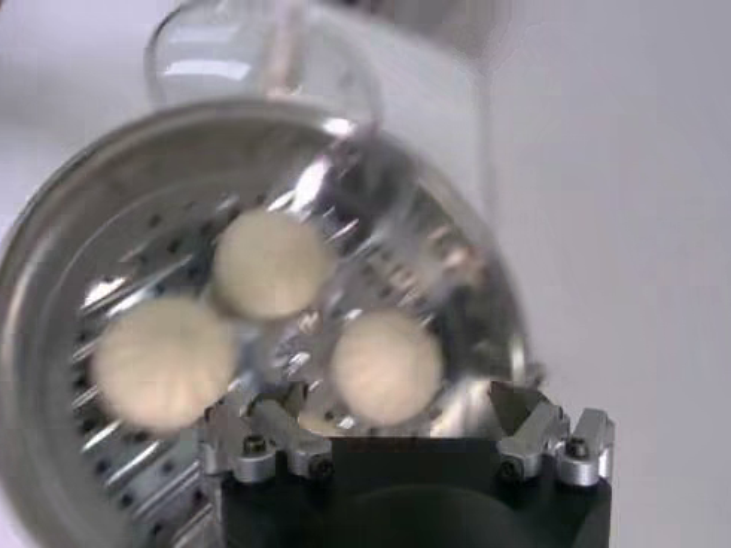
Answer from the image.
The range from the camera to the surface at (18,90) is 50.4 centimeters.
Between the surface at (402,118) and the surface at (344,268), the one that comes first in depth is the surface at (344,268).
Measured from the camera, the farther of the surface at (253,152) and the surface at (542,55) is the surface at (542,55).
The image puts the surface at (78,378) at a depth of 28.0 centimeters.
